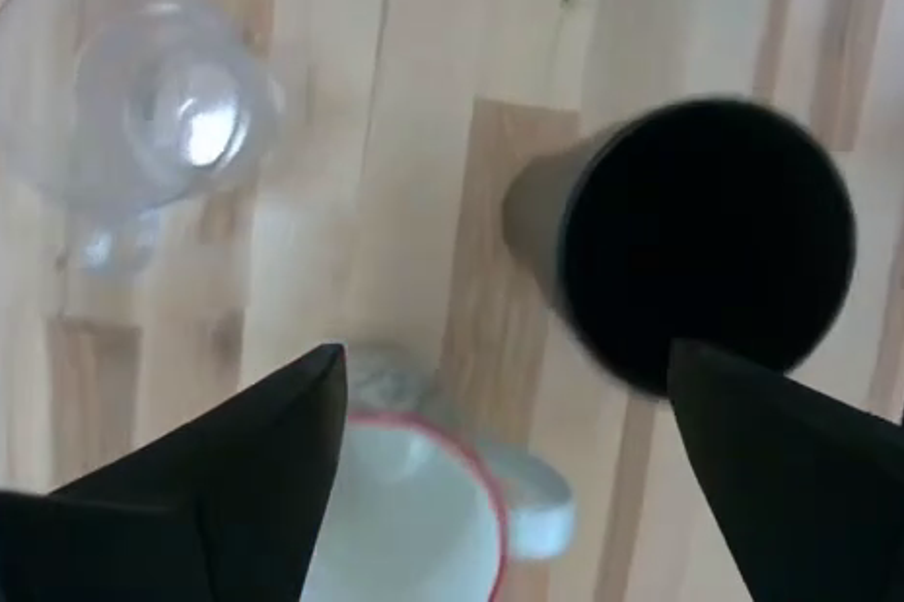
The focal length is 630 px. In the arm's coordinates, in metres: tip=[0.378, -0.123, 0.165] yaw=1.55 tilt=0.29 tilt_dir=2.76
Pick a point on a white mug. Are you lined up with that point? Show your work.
White mug: at (401, 515)
Going straight down, the gripper lands at: (431, 272)
Error right in the picture ≈ -0.017 m
Error up in the picture ≈ -0.061 m
Picture right, in the arm's axes = (cos(yaw), sin(yaw)) = (cos(1.55), sin(1.55)) = (0.021, 1.000)
Picture up, in the arm's axes = (-sin(yaw), cos(yaw)) = (-1.000, 0.021)
Move = error right * picture right + error up * picture up = -0.017 * (0.021, 1.000) + (-0.061) * (-1.000, 0.021) = (0.061, -0.018) m
Goal = tip + move = (0.378, -0.123) + (0.061, -0.018) = (0.439, -0.141) m
Length of the move = sqrt(0.061^2 + (-0.018)^2) = 0.064 m
Lined up (within 0.02 m)? 0.064 >= 0.02, so no
